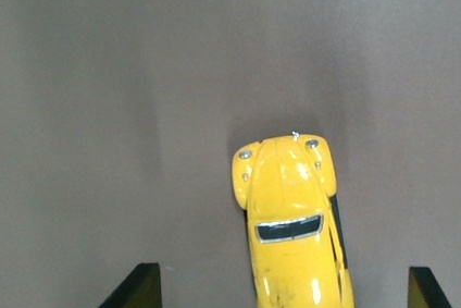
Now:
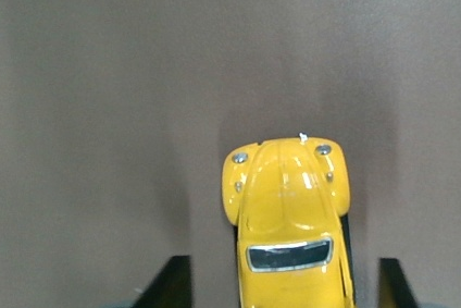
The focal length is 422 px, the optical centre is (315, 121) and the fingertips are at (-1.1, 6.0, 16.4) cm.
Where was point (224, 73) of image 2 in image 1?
[223, 81]
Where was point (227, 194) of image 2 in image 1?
[237, 184]
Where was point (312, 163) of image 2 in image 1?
[304, 155]
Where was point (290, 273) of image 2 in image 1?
[290, 242]
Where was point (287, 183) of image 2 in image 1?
[284, 172]
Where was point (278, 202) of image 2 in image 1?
[278, 188]
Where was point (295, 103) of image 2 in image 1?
[285, 104]
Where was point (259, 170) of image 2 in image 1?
[261, 163]
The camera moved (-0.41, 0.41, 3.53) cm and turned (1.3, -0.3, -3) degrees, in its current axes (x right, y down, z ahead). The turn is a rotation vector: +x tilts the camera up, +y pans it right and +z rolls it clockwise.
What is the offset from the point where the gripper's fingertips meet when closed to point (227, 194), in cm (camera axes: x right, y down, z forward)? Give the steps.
Same point in image 1: (237, 184)
Lens distortion: small
Without the rotation = (237, 184) rotated by (-1.3, 0.3, 3) degrees = (236, 190)
Parallax in x = 236 − 227 = 9 px, too small to triangulate
Estimated depth ≈ 15.0 cm
Right of the camera = (x − centre x) × depth / focal length = (227 − 315) × 15.0 / 422 = -3.1 cm
Down from the camera = (y − centre y) × depth / focal length = (194 − 121) × 15.0 / 422 = 2.6 cm
Offset = (right, down, depth) − fingertips = (-3.1, 2.6, 15.0) − (-1.1, 6.0, 16.4) = (-2.0, -3.4, -1.4) cm
Would closing now pinch that exact spot? no
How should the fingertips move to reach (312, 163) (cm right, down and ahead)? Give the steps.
Same point in image 1: (304, 155)
Lens distortion: small
Without the rotation = (304, 155) rotated by (-1.3, 0.3, 3) degrees = (304, 164)
Parallax in x = 304 − 312 = -8 px, too small to triangulate
Estimated depth ≈ 15.1 cm
Right of the camera = (x − centre x) × depth / focal length = (312 − 315) × 15.1 / 422 = -0.1 cm
Down from the camera = (y − centre y) × depth / focal length = (163 − 121) × 15.1 / 422 = 1.5 cm
Offset = (right, down, depth) − fingertips = (-0.1, 1.5, 15.1) − (-1.1, 6.0, 16.4) = (1.0, -4.5, -1.3) cm
Would closing now pinch that exact spot? no
